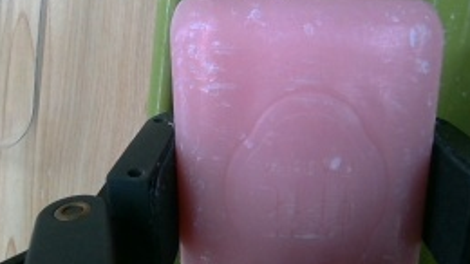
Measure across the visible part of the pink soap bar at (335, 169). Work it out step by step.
Physical size ≈ 5.3 cm
Opposite edges: (179, 169), (427, 169)
Apparent size = 427 − 179 = 248 px
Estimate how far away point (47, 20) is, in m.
0.156
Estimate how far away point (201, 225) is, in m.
0.086
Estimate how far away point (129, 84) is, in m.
0.152
